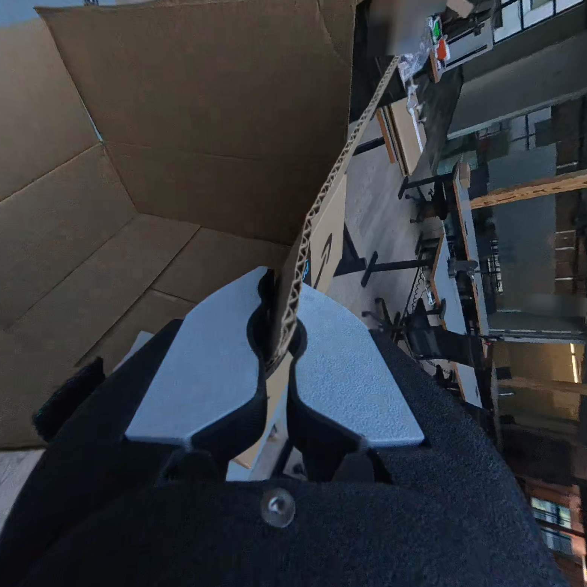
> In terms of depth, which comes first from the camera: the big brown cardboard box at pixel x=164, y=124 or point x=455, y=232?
the big brown cardboard box at pixel x=164, y=124
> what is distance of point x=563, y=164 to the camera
5.147m
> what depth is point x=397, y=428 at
0.066m
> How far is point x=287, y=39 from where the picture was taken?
0.199m
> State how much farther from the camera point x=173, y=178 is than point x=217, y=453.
0.270m
